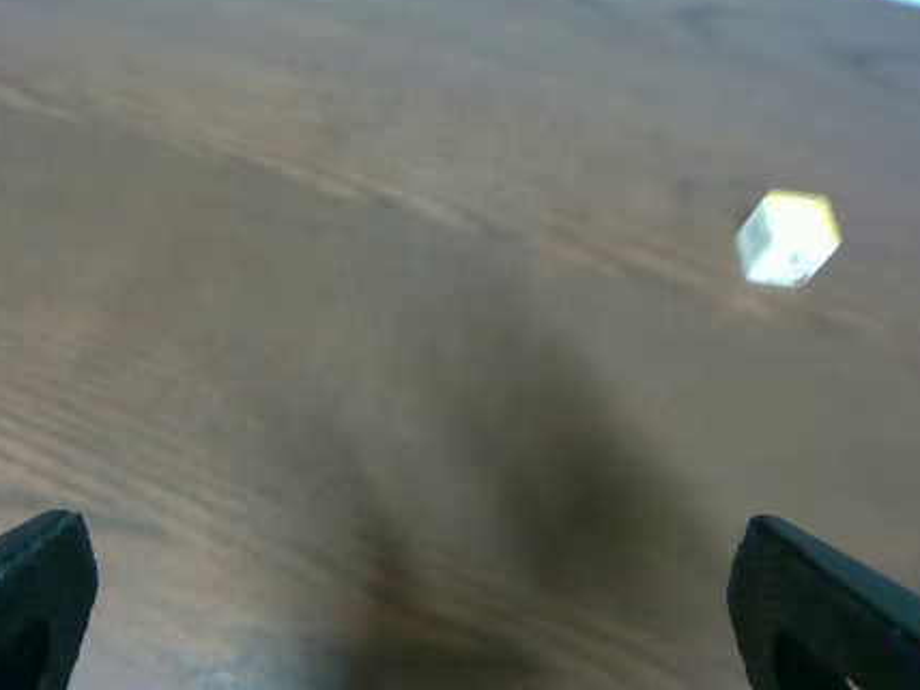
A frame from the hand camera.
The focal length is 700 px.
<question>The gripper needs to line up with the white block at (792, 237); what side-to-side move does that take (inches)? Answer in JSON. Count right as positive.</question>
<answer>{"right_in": 7.1}</answer>
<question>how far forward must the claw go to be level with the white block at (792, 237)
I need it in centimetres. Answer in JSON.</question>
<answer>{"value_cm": 23.4}</answer>
